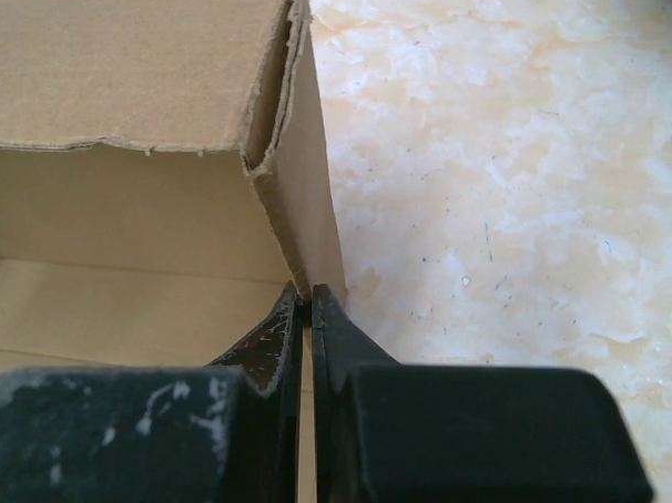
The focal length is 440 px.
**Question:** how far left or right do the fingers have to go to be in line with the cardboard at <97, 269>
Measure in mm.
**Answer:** 135 millimetres left

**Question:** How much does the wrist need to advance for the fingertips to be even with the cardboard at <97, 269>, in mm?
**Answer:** 81 millimetres

